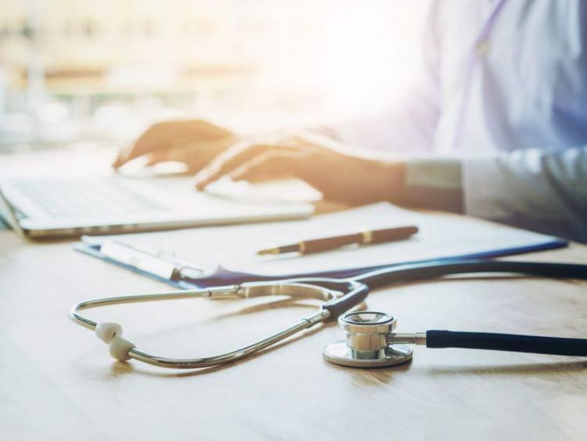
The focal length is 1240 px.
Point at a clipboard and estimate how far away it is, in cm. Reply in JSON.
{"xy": [242, 245], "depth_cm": 88.7}
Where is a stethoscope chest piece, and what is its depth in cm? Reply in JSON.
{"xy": [367, 342], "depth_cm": 63.9}
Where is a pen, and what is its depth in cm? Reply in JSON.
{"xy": [344, 241], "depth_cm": 86.7}
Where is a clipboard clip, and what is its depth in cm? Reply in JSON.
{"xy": [153, 261], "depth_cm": 78.6}
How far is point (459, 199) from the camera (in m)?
1.062
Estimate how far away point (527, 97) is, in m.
1.234
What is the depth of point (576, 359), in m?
0.642
